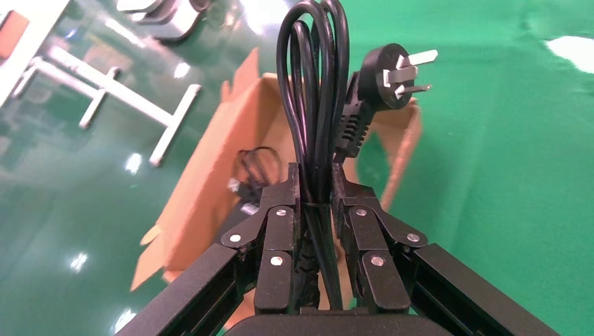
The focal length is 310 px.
Distance of the plug at (394,73) from the lens?
Options: 15 inches | 8 inches | 27 inches | 51 inches
8 inches
Estimate the distance between the camera and pixel (267,170).
Options: 21 inches | 13 inches | 5 inches | 9 inches
13 inches
Which is at a greater distance from the camera, pixel (369,200) or pixel (228,261)?
Options: pixel (228,261) | pixel (369,200)
pixel (369,200)
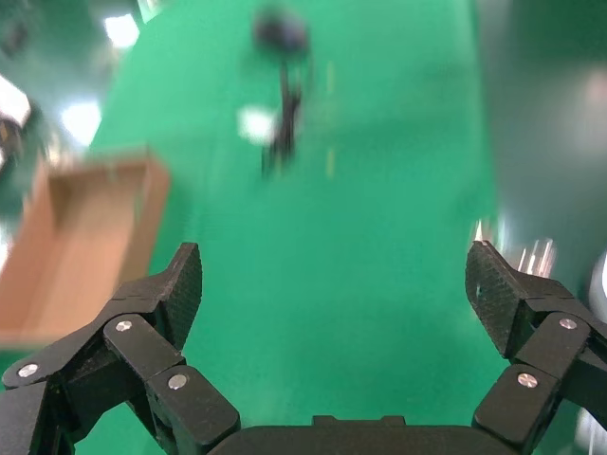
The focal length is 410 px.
Distance of the mouse at (281,31) from the lens?
Options: 12 inches | 6 inches | 49 inches | 24 inches
24 inches
Estimate the distance between the camera and pixel (39,282).
Options: 11 inches | 40 inches | 6 inches | 21 inches
21 inches
Which is at a greater distance from the camera, pixel (74,217) or pixel (170,37)?
Options: pixel (170,37) | pixel (74,217)
pixel (170,37)
